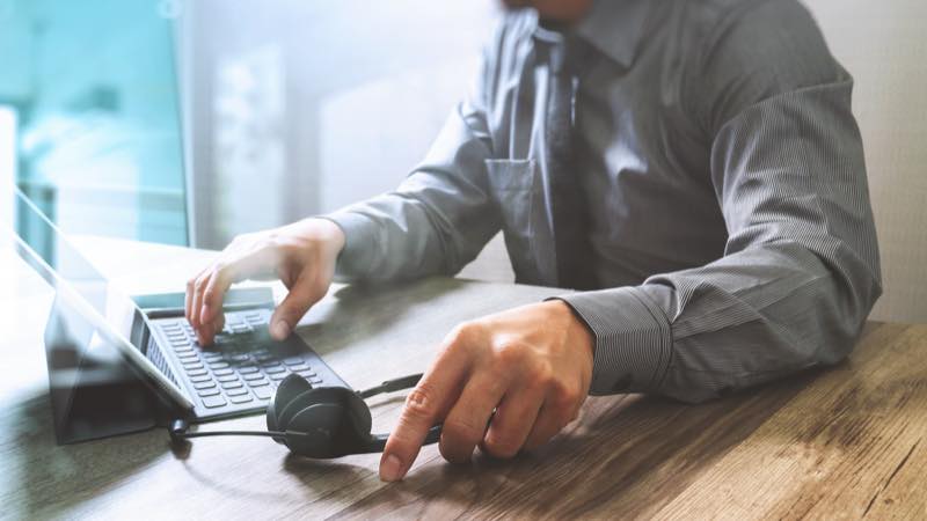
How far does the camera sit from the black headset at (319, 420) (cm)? Looks like 79.1 centimetres.
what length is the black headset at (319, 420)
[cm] 18.3 centimetres or so.
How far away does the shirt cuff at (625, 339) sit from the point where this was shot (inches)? 35.6 inches or so.
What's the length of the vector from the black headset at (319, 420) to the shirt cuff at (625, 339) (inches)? Looks like 9.9 inches.
